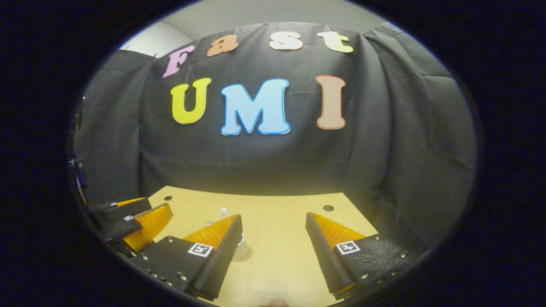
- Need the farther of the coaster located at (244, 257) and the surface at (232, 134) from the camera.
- The surface at (232, 134), it's more distant.
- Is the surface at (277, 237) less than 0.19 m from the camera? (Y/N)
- N
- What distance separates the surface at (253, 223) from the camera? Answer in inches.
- 19.1 in or so.
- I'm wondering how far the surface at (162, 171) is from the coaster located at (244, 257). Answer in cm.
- 81.6 cm
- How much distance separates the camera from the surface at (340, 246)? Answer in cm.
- Depth: 6.6 cm.
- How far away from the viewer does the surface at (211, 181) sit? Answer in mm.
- Somewhere near 718 mm.
